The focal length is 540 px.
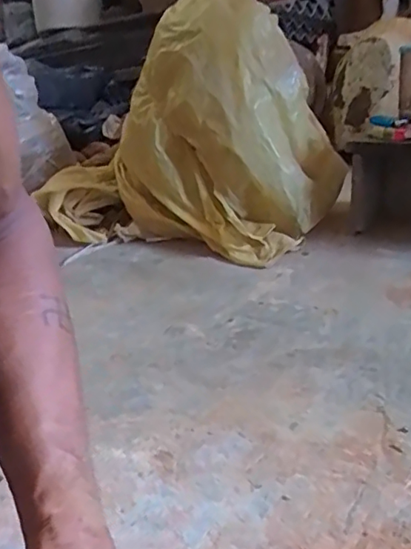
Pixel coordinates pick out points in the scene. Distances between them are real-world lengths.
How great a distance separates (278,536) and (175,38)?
2.693 feet

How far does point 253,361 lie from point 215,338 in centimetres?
6.2

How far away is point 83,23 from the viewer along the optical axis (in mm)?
2006

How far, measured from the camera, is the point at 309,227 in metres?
0.906

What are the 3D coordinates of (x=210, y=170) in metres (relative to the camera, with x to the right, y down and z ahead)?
(0.009, -0.168, 0.884)

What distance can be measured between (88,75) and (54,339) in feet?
5.352

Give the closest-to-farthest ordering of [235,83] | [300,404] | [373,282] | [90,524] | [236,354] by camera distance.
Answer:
[90,524] < [300,404] < [236,354] < [373,282] < [235,83]

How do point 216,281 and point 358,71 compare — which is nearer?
point 216,281

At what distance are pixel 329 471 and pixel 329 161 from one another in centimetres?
66.8

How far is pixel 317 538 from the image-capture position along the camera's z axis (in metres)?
0.369

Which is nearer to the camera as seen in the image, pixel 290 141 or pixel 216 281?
pixel 216 281

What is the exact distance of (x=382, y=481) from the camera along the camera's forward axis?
0.410 meters

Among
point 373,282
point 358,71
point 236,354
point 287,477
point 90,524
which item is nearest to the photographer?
point 90,524

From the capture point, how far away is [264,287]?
2.472 feet

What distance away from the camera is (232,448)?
461mm

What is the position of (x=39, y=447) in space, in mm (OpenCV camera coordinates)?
(-91, 95, 297)

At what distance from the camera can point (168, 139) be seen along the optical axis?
933mm

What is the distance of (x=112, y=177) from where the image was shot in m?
1.033

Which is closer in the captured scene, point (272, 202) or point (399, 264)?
point (399, 264)

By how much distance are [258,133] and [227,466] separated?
22.04 inches

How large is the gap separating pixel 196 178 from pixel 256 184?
0.348 feet

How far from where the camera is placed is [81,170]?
1059 millimetres

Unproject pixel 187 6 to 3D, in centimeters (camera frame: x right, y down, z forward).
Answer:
(-3.1, -46.9, 97.3)
